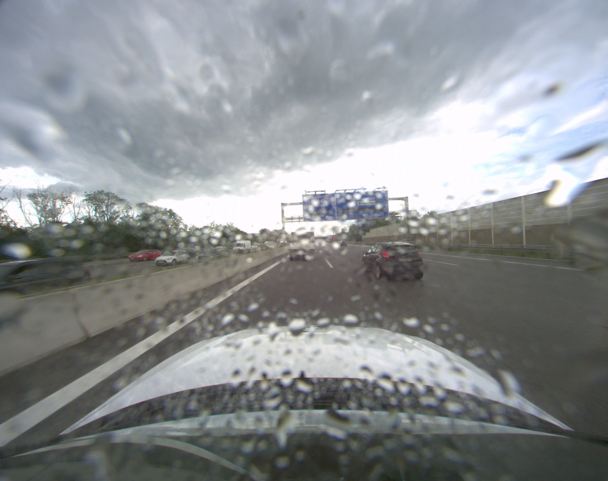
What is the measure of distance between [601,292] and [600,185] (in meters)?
18.3

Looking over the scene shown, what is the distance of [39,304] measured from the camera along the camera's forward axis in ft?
10.7

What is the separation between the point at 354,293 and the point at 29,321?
622 centimetres

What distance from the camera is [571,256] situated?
17389mm

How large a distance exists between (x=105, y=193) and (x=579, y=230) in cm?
10363

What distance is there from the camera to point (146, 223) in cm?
6991

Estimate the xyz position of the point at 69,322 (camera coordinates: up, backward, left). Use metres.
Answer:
(-1.28, -3.56, 3.73)

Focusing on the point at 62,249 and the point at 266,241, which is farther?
the point at 266,241

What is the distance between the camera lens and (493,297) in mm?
5824

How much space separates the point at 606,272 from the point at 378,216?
118 feet

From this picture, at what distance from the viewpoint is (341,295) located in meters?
6.38

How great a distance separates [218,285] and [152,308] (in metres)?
2.93

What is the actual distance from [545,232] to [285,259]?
2396 centimetres

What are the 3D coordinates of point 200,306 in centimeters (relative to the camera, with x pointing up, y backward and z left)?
(-160, -548, 258)

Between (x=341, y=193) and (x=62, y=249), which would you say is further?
(x=62, y=249)

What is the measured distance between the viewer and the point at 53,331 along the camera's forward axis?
3313 millimetres

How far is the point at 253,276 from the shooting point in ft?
33.1

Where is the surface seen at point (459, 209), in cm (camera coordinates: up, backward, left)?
(420, -3300, -2194)

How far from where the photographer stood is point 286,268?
13.1 metres

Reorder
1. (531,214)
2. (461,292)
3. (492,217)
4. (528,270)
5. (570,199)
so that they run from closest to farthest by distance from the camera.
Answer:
(461,292), (528,270), (570,199), (531,214), (492,217)

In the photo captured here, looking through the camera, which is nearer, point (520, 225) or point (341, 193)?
point (520, 225)

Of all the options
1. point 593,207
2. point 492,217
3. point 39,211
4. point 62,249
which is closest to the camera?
point 593,207

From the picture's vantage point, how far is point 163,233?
247 feet
